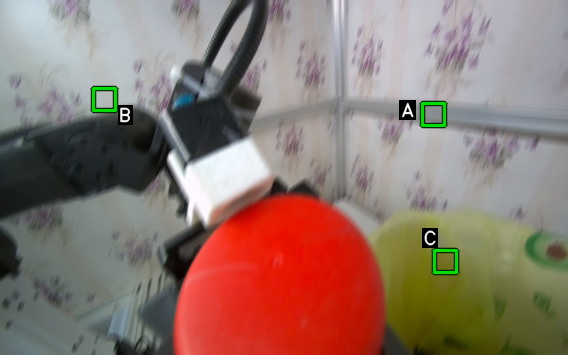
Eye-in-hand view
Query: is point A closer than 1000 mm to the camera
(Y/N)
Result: Y.
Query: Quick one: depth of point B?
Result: 459 mm from the camera.
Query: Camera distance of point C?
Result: Its depth is about 283 mm.
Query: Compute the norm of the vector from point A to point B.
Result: About 785 mm apart.
